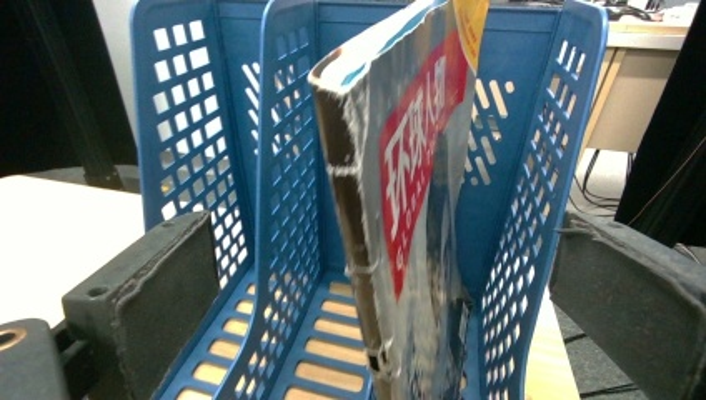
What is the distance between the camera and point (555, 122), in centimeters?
Point (555, 122) sits about 20.9 centimeters away.
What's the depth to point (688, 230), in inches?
It's roughly 42.5 inches from the lens.
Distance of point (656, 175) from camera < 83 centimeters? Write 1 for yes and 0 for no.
0
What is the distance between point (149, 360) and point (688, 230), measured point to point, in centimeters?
That's roughly 146.0 centimeters.
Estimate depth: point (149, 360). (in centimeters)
6.7 centimeters or so.
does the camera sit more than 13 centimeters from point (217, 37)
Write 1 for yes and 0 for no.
1
